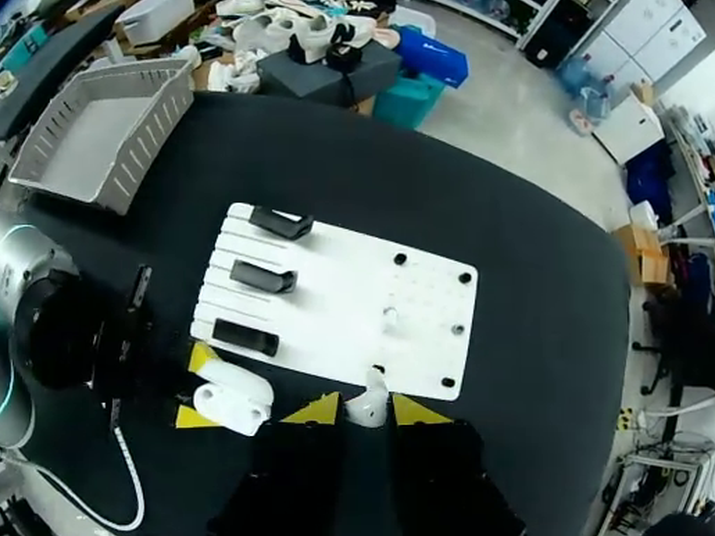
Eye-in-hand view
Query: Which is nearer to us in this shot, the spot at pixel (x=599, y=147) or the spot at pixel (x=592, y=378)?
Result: the spot at pixel (x=592, y=378)
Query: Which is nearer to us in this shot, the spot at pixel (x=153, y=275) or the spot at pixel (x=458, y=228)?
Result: the spot at pixel (x=153, y=275)
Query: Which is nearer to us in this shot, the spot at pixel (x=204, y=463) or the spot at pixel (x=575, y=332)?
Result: the spot at pixel (x=204, y=463)
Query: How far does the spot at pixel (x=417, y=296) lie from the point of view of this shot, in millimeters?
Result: approximately 312 millimeters
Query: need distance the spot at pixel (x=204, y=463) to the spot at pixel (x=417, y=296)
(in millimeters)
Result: approximately 308 millimeters
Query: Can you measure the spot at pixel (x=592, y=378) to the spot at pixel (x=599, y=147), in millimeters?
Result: approximately 2529 millimeters
